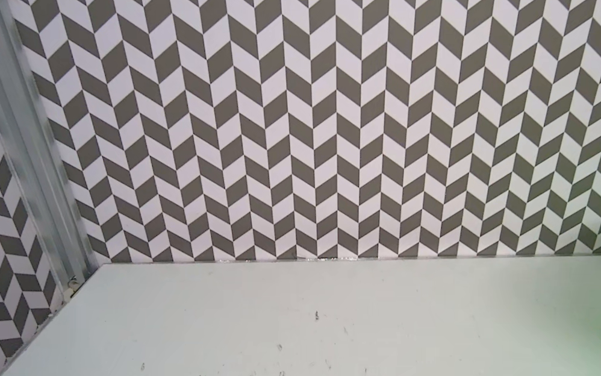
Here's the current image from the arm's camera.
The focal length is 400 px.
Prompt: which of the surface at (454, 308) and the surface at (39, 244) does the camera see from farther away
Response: surface at (39, 244)

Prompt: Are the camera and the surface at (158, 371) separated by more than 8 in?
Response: yes

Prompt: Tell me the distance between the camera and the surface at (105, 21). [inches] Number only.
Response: 17.9

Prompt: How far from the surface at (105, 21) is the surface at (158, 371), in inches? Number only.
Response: 12.7

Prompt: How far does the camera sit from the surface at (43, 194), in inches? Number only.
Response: 17.7

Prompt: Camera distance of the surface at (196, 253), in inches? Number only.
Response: 20.4

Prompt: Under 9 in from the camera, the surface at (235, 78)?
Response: no

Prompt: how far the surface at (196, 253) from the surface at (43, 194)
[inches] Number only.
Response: 6.4

